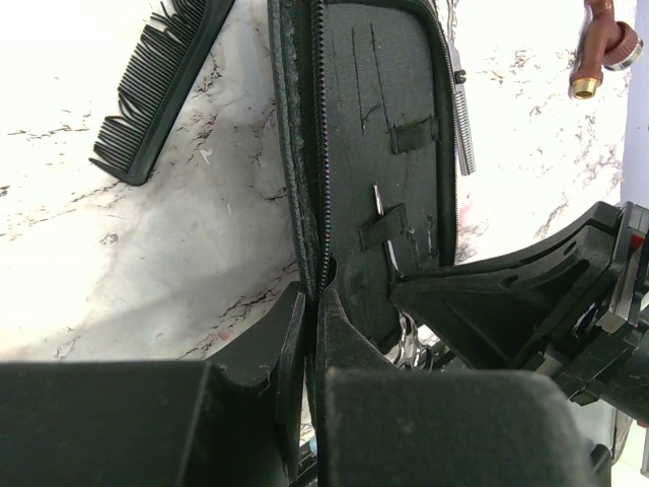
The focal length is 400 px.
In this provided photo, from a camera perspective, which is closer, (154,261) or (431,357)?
(154,261)

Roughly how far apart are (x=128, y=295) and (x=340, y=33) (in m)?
0.15

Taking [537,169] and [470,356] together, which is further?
[537,169]

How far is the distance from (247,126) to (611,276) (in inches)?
6.46

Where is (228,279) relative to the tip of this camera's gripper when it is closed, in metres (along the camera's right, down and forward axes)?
(-0.040, -0.004, 0.038)

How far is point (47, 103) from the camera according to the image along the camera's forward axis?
5.20 inches

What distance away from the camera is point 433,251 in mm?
267

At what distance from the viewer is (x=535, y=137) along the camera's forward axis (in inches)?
14.76

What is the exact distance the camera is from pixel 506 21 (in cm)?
31.1

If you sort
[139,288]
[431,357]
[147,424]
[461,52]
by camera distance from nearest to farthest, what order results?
[147,424] → [139,288] → [461,52] → [431,357]

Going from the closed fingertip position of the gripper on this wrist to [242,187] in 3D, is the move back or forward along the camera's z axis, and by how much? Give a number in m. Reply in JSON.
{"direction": "forward", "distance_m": 0.035}

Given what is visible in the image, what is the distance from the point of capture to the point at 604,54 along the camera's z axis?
41.2cm

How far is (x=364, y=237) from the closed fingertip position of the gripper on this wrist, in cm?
8.0

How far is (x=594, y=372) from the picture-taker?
6.41 inches

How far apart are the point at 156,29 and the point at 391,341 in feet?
0.68

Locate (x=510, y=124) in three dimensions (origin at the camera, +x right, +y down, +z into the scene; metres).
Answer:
(0.158, -0.107, 0.339)

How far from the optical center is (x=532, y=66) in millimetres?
351

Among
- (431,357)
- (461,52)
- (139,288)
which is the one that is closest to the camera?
(139,288)

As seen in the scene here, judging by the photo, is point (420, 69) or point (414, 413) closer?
point (414, 413)

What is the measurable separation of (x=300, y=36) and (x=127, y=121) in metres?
0.07

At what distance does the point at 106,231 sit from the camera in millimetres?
150

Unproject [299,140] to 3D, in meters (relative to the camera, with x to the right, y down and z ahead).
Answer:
(-0.009, -0.036, 0.133)

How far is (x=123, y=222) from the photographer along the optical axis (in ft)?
0.50

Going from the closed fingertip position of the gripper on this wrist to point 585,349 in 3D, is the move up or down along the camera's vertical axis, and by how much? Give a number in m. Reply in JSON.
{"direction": "down", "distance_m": 0.022}

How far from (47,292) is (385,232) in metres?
0.16

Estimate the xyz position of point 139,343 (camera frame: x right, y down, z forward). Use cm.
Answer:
(-7.8, 4.0, 16.4)

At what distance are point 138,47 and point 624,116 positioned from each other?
0.63 metres
